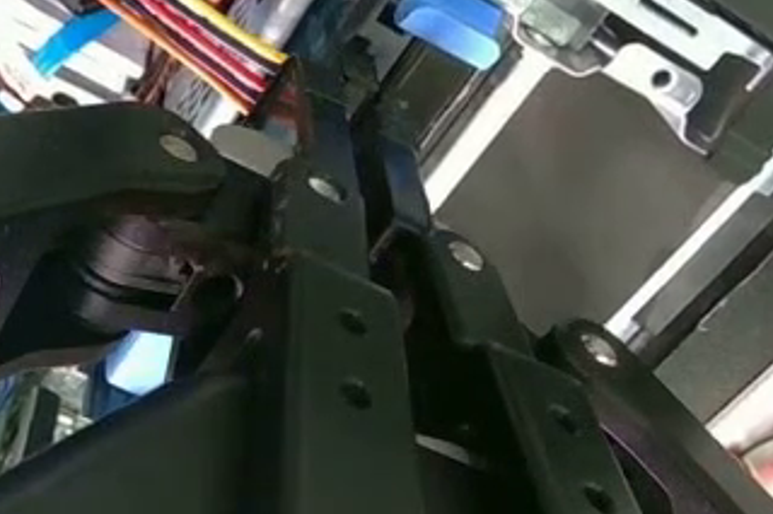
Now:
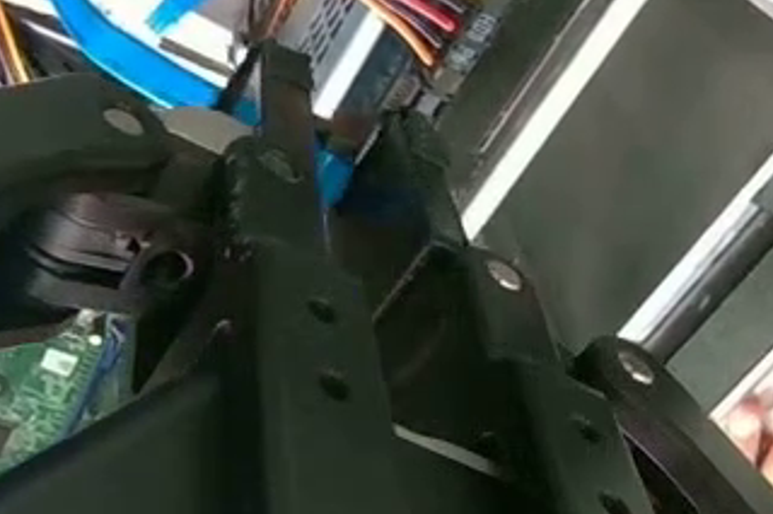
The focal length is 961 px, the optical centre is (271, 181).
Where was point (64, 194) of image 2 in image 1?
on the gripper
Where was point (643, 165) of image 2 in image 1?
[544, 250]
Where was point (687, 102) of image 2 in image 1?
[591, 189]
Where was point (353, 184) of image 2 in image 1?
hidden
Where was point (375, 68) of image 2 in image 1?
hidden
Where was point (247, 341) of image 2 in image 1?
on the gripper
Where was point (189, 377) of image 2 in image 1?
on the gripper
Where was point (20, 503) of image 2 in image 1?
on the gripper
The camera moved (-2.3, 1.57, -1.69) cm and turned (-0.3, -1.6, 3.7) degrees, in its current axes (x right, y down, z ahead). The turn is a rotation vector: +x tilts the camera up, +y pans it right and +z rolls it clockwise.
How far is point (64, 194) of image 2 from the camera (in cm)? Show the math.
Same point in image 1: it moves with the camera, so can't triangulate
Depth ~ 10.5 cm
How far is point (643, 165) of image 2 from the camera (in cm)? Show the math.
Same point in image 1: (544, 250)
Lens distortion: small
With the camera's turn undone = (544, 250) rotated by (0.3, 1.6, -3.7) degrees = (577, 227)
Parallax in x = 577 - 643 = -66 px
Pixels from centre = 577 - 271 = 306 px
Depth = (focal length * move right - pixels from centre * move ahead) / parallax = (961 * (-2.3) - 306 * (-1.69)) / (-66) = (-2210.3 - (-517.14)) / (-66) = -1693.16 / (-66) = 25.7 cm
